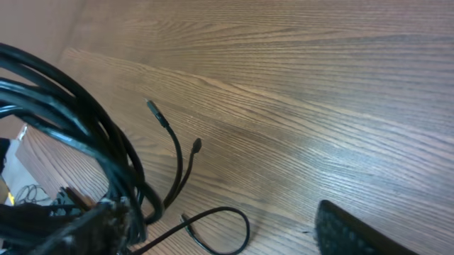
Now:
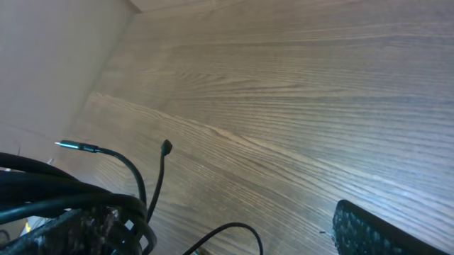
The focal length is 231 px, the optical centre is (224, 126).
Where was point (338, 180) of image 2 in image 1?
[329, 120]
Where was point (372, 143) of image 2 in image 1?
[363, 83]
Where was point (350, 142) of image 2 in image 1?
[342, 84]
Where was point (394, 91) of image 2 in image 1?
[388, 29]
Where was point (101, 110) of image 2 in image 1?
[78, 66]
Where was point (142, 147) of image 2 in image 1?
[127, 102]
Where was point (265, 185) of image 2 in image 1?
[256, 130]
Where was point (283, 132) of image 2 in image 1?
[274, 78]
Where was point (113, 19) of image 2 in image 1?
out of view
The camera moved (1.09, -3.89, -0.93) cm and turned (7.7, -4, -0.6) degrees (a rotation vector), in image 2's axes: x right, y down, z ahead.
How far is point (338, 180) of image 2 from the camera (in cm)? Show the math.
Match in image 1: (329, 120)
Lens distortion: small
With the camera's turn undone = (329, 120) rotated by (-7.7, 4, 0.6) degrees = (350, 153)
Shift in y = 153 − 180 = -27 px
Pixels from centre = 153 − 126 = 27 px
Depth = (focal length × move down − pixels from centre × move ahead) / shift = (231 × (-3.89) − 27 × (-0.93)) / (-27) = (-898.59 − (-25.11)) / (-27) = -873.48 / (-27) = 32.4 cm
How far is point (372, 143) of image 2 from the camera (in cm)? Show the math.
Match in image 1: (363, 83)
Lens distortion: small
With the camera's turn undone = (363, 83) rotated by (-7.7, 4, 0.6) degrees = (384, 115)
Shift in y = 115 − 143 = -28 px
Pixels from centre = 115 − 126 = -11 px
Depth = (focal length × move down − pixels from centre × move ahead) / shift = (231 × (-3.89) − (-11) × (-0.93)) / (-28) = (-898.59 − 10.23) / (-28) = -908.82 / (-28) = 32.5 cm
